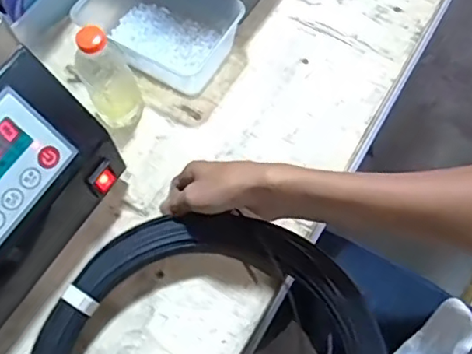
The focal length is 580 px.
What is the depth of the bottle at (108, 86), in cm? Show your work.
Edges: (79, 27), (131, 132)
Real size: about 12.4 cm
Size in the image = sqrt((131 - 79)^2 + (132 - 27)^2) = 117 px
Distance = focal length * real size / size in the image = 580 * 12.4 / 117 = 61.5 cm
